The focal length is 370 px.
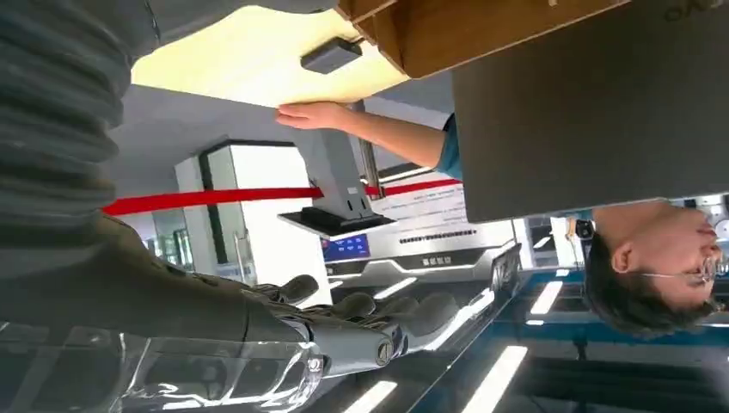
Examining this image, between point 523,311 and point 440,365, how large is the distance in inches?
59.54

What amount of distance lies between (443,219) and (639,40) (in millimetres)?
6671

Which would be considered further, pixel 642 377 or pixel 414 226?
pixel 414 226

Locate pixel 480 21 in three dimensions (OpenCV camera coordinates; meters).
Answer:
(0.073, -0.119, 0.233)

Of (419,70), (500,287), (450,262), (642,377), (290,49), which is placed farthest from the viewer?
(450,262)

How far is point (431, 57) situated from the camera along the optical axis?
252 mm

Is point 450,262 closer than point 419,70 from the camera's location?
No

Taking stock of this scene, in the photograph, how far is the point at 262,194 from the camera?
4.810ft

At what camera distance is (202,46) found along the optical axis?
1.406ft

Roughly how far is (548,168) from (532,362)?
3.873 metres

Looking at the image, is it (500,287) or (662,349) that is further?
(500,287)

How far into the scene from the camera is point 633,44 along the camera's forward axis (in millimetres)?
250

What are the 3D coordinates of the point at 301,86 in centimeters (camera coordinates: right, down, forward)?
(-10.5, -20.3, 61.2)

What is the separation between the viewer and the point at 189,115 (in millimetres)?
2758

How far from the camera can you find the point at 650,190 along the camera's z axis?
240 millimetres

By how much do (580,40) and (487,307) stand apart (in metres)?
5.053

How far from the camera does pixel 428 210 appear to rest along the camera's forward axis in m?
6.893

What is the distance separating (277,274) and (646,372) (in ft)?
10.858

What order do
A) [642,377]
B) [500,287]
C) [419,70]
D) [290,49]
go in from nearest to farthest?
1. [419,70]
2. [290,49]
3. [642,377]
4. [500,287]

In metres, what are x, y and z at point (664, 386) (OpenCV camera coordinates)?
(2.334, 1.386, 2.876)

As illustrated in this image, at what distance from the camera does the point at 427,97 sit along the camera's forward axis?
3478 mm

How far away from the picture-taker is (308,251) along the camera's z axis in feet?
12.820

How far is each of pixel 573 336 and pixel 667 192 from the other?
4.200 meters
